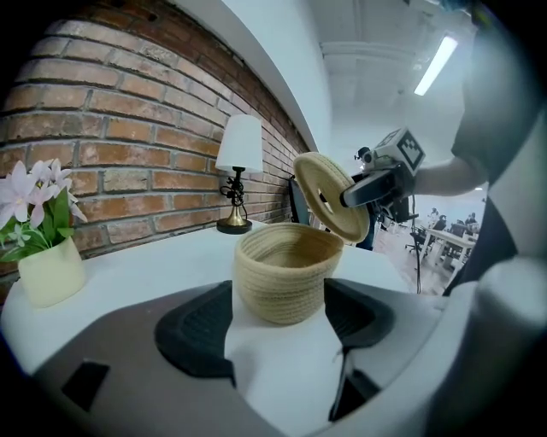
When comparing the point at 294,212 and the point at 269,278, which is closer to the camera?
the point at 269,278

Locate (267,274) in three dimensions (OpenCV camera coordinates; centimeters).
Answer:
(-0.8, 5.5, 11.9)

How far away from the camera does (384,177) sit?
15.1 cm

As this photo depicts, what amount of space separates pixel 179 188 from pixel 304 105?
0.927 metres

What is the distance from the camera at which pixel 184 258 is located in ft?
0.814

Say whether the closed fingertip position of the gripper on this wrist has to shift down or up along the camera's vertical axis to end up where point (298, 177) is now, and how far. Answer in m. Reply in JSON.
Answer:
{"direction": "up", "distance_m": 0.143}

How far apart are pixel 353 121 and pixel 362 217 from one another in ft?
11.435

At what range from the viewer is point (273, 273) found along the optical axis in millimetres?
117

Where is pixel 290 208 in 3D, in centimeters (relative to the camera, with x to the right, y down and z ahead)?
(14.9, -9.0, 131.6)

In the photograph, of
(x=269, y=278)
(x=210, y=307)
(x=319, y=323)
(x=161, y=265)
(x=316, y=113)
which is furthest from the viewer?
(x=316, y=113)

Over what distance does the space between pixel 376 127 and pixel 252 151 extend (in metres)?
3.435

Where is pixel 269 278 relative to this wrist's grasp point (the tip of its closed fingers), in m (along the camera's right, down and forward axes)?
(-0.014, 0.007, 0.009)

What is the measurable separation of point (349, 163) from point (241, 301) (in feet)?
11.041

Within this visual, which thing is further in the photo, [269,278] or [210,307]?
[269,278]

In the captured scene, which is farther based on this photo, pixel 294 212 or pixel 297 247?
pixel 294 212

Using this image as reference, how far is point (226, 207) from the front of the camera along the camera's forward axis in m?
0.527

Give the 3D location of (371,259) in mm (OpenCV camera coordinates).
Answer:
(301, 134, 342)

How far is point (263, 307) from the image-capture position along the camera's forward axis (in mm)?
131

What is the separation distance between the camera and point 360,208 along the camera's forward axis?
0.186m

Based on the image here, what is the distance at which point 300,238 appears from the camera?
10.17 inches

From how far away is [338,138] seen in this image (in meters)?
2.554

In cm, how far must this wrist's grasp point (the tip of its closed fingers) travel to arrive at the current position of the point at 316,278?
4.0

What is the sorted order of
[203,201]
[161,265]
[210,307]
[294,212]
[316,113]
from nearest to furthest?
1. [210,307]
2. [161,265]
3. [203,201]
4. [294,212]
5. [316,113]

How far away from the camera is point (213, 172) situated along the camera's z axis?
42.8cm

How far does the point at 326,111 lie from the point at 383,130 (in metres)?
1.691

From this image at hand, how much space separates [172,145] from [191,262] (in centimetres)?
31.8

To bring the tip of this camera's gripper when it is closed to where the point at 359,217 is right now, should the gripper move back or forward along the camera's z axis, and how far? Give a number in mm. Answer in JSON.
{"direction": "forward", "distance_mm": 85}
